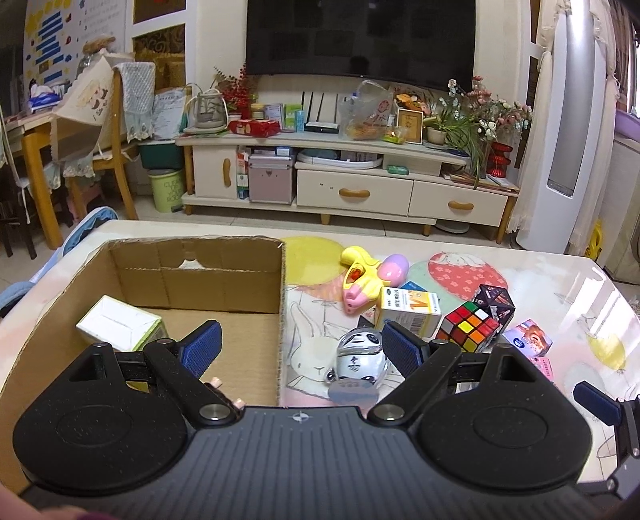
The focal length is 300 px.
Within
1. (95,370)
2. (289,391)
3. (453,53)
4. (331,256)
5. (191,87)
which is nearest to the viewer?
(95,370)

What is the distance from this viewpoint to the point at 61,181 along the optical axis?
3.792 feet

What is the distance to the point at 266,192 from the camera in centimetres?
133.6

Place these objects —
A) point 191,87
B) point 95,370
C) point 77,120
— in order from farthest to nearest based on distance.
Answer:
point 191,87, point 77,120, point 95,370

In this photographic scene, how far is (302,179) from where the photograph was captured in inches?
51.10

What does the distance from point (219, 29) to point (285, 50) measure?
1.298 feet

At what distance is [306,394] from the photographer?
25.0 centimetres

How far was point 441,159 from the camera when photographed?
1233 mm

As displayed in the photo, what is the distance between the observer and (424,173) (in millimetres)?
1302

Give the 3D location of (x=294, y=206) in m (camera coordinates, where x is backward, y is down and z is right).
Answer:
(-1.377, -0.227, -0.050)

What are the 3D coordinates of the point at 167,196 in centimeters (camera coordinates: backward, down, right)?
(-143.4, -31.0, -72.8)

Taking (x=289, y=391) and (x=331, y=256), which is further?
(x=331, y=256)

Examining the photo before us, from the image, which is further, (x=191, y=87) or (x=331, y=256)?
(x=191, y=87)

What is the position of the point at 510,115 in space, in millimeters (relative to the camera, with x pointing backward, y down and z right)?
(-1167, -741, 1088)

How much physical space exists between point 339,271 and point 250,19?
1.444m

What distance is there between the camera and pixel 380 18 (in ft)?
3.572

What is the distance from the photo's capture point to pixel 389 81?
4.201 feet

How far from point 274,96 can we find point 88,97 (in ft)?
3.087

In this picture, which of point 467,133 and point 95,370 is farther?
point 467,133

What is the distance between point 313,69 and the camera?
1277 mm

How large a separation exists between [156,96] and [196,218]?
0.761m

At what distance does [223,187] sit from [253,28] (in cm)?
85.3

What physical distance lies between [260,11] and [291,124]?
2.164ft
